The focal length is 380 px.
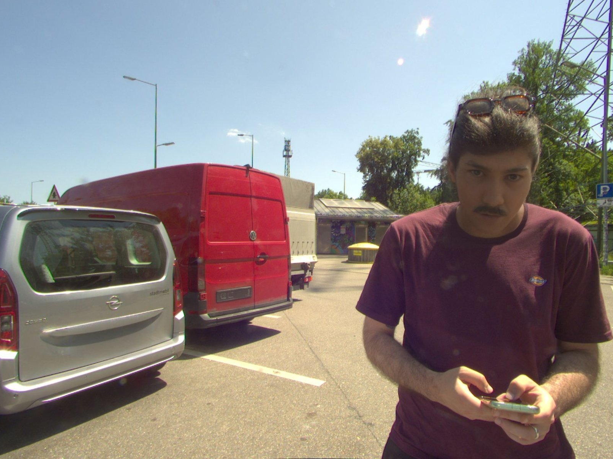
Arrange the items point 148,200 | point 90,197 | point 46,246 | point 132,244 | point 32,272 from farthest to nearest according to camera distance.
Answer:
1. point 90,197
2. point 148,200
3. point 132,244
4. point 46,246
5. point 32,272

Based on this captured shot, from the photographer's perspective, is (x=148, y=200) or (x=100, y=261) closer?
(x=100, y=261)

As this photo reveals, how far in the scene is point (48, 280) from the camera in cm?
303

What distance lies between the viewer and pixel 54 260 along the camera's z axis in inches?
129

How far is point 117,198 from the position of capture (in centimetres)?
615

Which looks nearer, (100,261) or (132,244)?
(100,261)

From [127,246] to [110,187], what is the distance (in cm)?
273

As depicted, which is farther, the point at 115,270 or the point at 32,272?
the point at 115,270

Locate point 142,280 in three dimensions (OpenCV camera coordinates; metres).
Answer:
(-1.65, 0.47, 3.59)

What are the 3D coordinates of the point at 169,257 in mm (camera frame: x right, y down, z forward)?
(-1519, 284, 3902)

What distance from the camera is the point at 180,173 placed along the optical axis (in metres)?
5.26

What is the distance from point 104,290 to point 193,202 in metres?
1.99

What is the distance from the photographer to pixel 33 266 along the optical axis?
9.37 ft

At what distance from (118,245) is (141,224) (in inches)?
27.5

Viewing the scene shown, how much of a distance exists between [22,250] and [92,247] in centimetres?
50

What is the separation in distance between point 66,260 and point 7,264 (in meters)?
0.38

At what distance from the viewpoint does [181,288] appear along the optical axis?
3969mm

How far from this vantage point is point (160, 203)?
5423 mm

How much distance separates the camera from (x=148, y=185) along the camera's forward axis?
5675 mm

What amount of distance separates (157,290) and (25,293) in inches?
43.9

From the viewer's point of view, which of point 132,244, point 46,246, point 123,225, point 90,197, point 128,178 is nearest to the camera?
point 46,246

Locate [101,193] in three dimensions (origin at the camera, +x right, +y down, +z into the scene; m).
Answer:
(-3.72, -0.60, 6.57)

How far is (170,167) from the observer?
5.43m
